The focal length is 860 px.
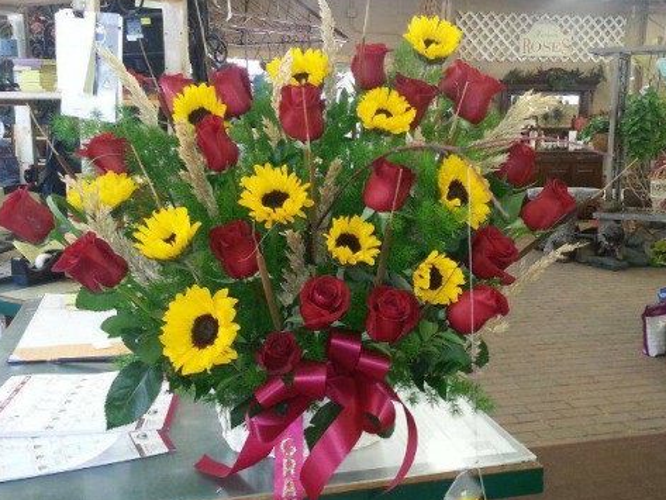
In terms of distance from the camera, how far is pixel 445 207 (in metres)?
1.18

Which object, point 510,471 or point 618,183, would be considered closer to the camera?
point 510,471

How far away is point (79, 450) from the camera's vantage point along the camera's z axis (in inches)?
57.2

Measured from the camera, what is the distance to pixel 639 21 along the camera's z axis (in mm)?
11528

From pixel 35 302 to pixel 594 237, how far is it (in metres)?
6.52

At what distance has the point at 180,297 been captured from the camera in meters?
1.12

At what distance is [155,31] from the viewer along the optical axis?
3.11 metres

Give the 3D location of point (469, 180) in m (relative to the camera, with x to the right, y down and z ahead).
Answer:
(0.17, -0.09, 1.05)

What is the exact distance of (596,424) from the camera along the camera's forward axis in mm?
3810

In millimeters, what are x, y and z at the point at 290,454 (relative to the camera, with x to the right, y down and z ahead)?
(-60, 292, 1220)

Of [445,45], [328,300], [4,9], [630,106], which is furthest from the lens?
[630,106]

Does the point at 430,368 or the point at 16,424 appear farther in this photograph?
the point at 16,424

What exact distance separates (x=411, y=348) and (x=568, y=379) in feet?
11.5

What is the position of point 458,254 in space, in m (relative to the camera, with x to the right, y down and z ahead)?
(0.19, 0.01, 1.26)

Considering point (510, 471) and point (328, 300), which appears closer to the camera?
point (328, 300)

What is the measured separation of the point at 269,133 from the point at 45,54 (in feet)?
8.71

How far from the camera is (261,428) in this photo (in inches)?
47.7

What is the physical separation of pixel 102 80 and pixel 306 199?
1.84 metres

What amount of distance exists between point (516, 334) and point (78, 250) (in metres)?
4.60

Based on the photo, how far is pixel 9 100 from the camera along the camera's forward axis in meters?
3.14

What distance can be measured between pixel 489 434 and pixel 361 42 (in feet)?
2.36

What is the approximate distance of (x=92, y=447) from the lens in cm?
146

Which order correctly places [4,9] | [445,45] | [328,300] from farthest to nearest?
[4,9], [445,45], [328,300]
